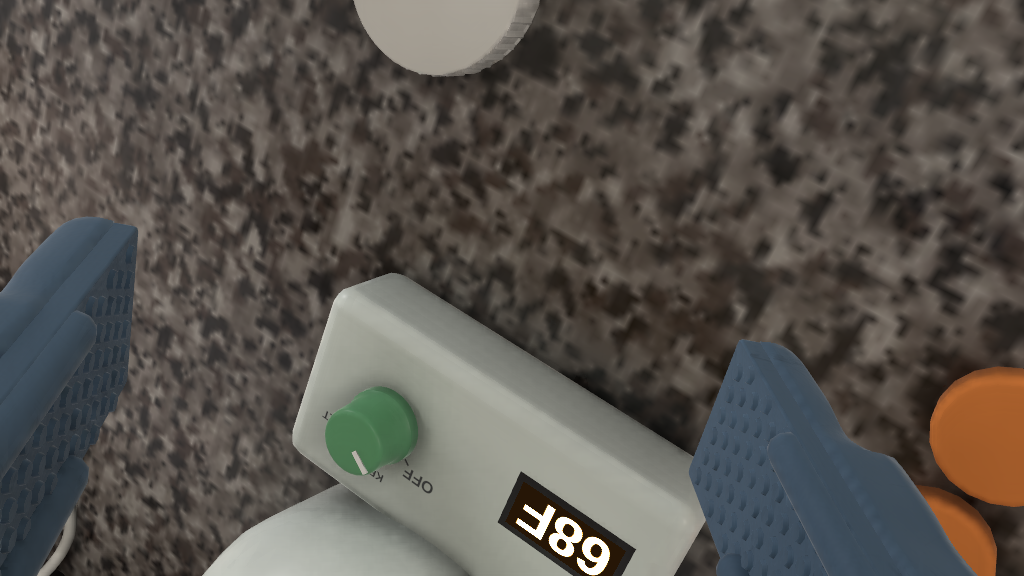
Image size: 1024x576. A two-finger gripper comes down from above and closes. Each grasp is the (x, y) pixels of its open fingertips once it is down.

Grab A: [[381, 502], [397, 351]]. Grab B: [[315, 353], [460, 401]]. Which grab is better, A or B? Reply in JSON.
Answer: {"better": "A", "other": "slips"}

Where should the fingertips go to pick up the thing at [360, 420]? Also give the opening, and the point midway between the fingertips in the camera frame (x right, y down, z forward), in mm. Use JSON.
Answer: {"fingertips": [[329, 411], [436, 440]], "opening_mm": 46, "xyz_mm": [-46, 48, 331]}

